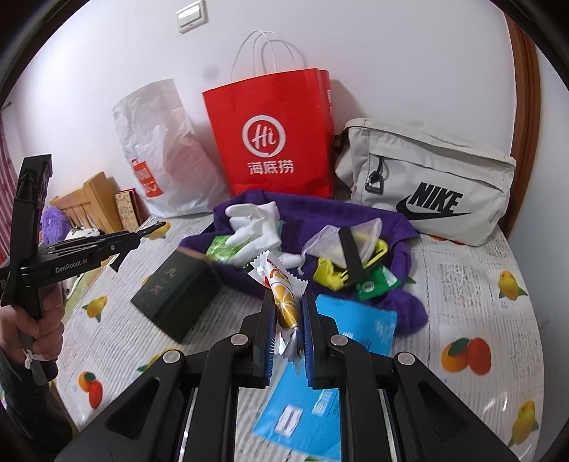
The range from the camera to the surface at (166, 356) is 6.1 centimetres.
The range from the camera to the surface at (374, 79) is 33.8 centimetres.
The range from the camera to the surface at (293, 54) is 34.1 centimetres.
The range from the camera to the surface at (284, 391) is 15.3 centimetres.
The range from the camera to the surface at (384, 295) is 23.8 centimetres.
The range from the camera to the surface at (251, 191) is 46.0 centimetres.
